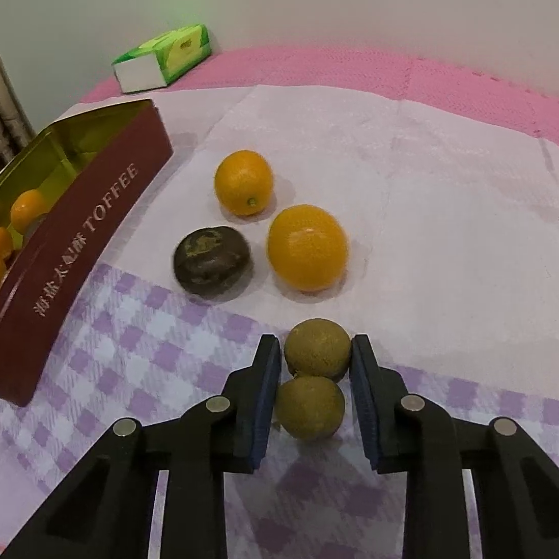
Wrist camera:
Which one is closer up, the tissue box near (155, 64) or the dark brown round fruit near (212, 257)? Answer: Going with the dark brown round fruit.
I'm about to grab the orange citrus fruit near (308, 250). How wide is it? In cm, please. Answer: Maybe 3cm.
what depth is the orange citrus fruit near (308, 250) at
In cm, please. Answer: Its depth is about 13cm.
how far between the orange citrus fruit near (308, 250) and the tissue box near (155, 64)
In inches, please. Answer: Close to 15in.
